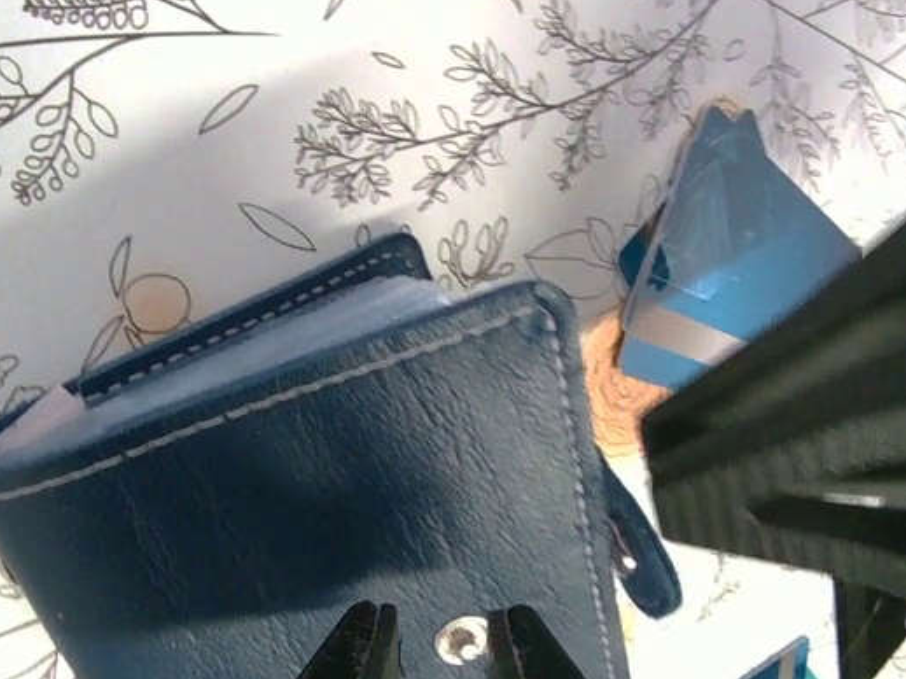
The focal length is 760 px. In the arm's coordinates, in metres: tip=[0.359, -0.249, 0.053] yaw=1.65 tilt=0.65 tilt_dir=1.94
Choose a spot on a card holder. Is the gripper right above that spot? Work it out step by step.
Card holder: pixel (299, 478)
Going straight down, the gripper lands at: (406, 611)
Offset right in the image ≈ -0.012 m
Offset up in the image ≈ 0.021 m
Image right, in the arm's axes = (cos(yaw), sin(yaw)) = (cos(1.65), sin(1.65)) = (-0.079, 0.997)
Image up, in the arm's axes = (-sin(yaw), cos(yaw)) = (-0.997, -0.079)
Move = offset right · image right + offset up · image up = -0.012 · (-0.079, 0.997) + 0.021 · (-0.997, -0.079) = (-0.020, -0.014) m
Target = tip + move = (0.359, -0.249) + (-0.020, -0.014) = (0.339, -0.263) m
Length of the move = √((-0.020)² + (-0.014)²) = 0.024 m
Lined up (within 0.02 m)? 0.024 ≥ 0.02, so no
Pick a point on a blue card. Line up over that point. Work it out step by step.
Blue card: pixel (728, 268)
Going straight down, the gripper lands at: (406, 611)
Offset right in the image ≈ 0.113 m
Offset up in the image ≈ 0.033 m
Image right, in the arm's axes = (cos(yaw), sin(yaw)) = (cos(1.65), sin(1.65)) = (-0.079, 0.997)
Image up, in the arm's axes = (-sin(yaw), cos(yaw)) = (-0.997, -0.079)
Move = offset right · image right + offset up · image up = 0.113 · (-0.079, 0.997) + 0.033 · (-0.997, -0.079) = (-0.042, 0.110) m
Target = tip + move = (0.359, -0.249) + (-0.042, 0.110) = (0.317, -0.139) m
Length of the move = √((-0.042)² + 0.110²) = 0.118 m
Already lined up (within 0.02 m)? 0.118 ≥ 0.02, so no
